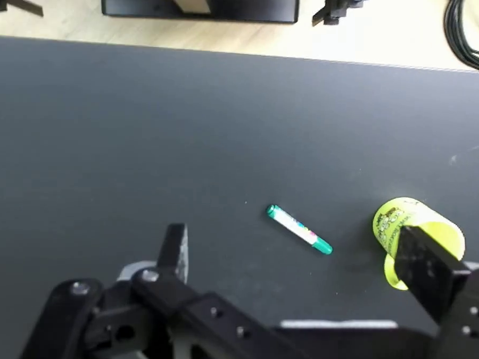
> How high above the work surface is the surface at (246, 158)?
0.0 cm
